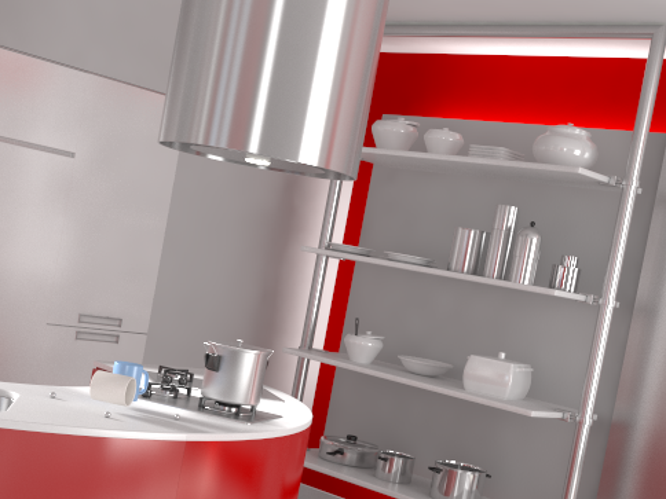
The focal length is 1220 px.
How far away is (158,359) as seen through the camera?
6.12m

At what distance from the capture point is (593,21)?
210 inches

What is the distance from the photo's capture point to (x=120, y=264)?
231 inches

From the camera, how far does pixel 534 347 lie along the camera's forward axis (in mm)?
5720

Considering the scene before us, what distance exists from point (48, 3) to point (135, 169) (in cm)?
88

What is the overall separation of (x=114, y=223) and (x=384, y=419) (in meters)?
1.70

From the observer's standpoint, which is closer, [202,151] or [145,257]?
[202,151]

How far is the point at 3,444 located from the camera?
2811 mm

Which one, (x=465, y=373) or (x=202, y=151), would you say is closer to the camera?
(x=202, y=151)

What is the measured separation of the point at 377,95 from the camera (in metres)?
6.98

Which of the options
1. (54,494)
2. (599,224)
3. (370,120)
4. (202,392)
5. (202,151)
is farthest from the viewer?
(370,120)

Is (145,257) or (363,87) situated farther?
(145,257)

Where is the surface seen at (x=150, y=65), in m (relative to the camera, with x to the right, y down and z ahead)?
(-0.87, -0.87, 5.87)

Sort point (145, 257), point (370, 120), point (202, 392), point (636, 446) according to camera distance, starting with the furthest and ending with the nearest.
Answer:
point (370, 120) > point (145, 257) > point (636, 446) > point (202, 392)

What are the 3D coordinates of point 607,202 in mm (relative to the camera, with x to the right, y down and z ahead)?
(1245, -210, 5570)

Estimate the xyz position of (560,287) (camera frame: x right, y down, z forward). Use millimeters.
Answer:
(986, 168, 5289)

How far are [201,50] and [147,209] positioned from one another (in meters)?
2.36

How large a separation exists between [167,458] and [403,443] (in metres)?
3.23

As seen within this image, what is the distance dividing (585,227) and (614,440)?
993mm

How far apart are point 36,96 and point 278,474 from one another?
2.61 meters

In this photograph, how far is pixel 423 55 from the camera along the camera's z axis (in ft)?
22.3

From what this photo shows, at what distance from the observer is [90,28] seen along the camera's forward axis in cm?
560

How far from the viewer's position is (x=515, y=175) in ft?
18.3
